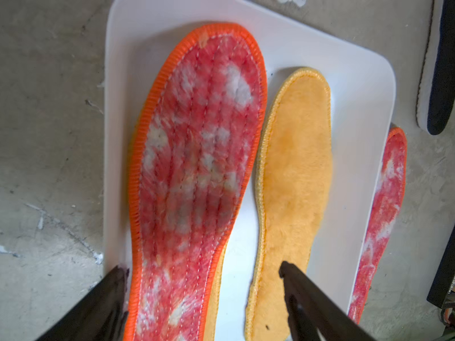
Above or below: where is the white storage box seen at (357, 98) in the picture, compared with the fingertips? Above
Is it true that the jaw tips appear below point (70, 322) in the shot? No
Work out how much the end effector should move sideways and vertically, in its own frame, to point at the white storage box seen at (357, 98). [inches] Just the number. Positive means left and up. -4.7, 2.6
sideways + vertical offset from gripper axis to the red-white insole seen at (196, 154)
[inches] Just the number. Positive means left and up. 0.3, 1.7
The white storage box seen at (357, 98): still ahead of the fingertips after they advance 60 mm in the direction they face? Yes
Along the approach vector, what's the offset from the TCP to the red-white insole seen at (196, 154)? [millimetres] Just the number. 41
